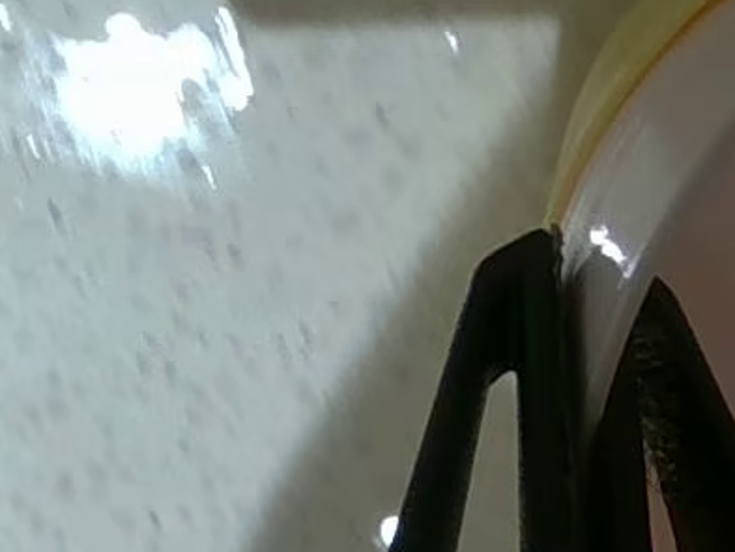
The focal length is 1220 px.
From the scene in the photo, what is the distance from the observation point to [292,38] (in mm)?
181

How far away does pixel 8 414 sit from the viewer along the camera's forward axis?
21.0cm

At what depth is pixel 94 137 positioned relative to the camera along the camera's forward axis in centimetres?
18.7

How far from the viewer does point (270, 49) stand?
7.16 inches

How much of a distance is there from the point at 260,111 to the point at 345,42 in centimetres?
1.7

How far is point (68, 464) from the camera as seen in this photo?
8.49 inches

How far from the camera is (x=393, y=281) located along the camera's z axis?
0.659 feet

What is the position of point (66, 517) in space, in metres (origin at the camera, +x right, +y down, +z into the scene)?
(-0.054, 0.044, 0.221)

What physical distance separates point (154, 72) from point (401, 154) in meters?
0.039

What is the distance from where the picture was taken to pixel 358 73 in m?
0.184

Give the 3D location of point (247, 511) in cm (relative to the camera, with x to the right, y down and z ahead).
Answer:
(-2.1, 4.3, 22.2)

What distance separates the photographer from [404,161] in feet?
0.627

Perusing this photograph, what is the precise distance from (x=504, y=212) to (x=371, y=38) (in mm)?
36

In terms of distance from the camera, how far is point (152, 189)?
0.192 meters

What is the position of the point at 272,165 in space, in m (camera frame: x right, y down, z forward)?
(-0.014, -0.017, 0.191)
